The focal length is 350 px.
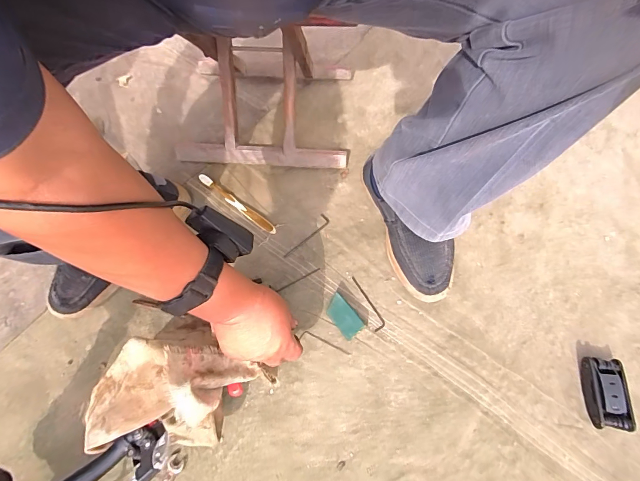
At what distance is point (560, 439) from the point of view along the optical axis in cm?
42.7

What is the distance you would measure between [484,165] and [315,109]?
0.44 m

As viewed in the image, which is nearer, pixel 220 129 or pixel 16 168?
pixel 16 168

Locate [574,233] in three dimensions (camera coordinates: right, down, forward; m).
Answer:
(0.420, -0.012, 0.561)

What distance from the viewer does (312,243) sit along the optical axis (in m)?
0.60

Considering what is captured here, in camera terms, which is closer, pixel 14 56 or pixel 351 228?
pixel 14 56

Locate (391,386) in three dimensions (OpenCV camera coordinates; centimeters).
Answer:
(10.0, 20.3, 47.9)

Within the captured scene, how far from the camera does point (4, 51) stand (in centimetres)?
18.5

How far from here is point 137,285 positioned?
0.31 metres

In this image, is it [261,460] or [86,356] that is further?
[86,356]

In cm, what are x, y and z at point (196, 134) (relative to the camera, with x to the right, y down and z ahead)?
(-24.4, -21.1, 72.5)

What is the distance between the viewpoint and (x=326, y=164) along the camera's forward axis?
2.148ft

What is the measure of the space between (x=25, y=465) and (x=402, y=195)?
619 millimetres

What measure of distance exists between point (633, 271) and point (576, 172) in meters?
0.20

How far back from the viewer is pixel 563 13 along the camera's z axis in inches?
9.09

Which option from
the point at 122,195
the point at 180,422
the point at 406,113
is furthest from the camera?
the point at 406,113

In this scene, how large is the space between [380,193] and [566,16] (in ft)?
1.04

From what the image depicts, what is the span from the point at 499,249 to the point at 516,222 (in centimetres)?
5.9

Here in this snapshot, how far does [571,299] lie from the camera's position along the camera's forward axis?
50.6cm

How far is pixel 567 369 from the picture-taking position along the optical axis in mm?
458

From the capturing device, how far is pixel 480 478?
1.371 ft

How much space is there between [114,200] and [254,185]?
16.06 inches

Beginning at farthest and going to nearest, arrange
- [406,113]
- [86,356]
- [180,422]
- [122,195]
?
[406,113] > [86,356] > [180,422] > [122,195]
